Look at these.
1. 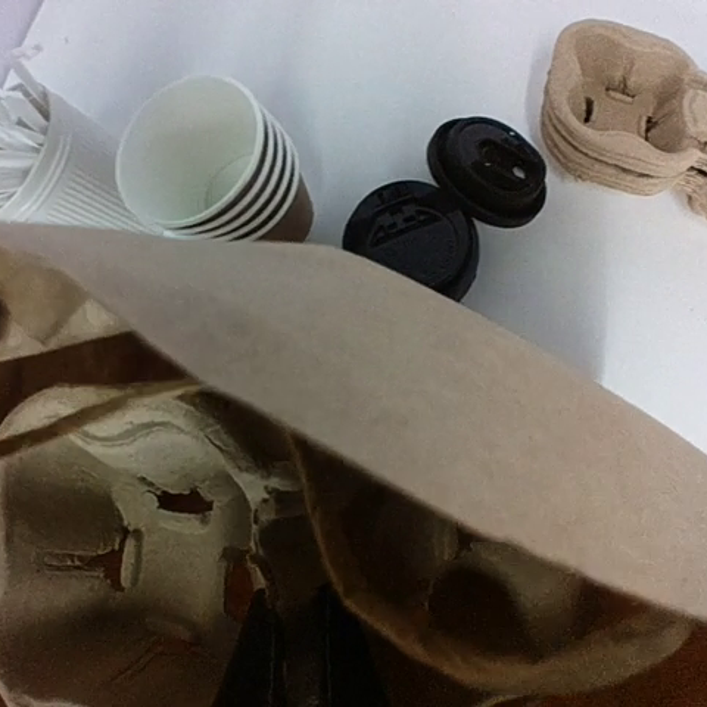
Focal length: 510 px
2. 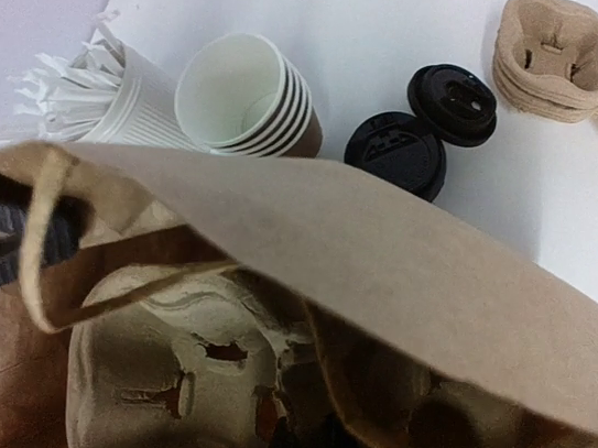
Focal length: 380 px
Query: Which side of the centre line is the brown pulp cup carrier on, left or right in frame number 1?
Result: Right
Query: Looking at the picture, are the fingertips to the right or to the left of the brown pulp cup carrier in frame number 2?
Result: Left
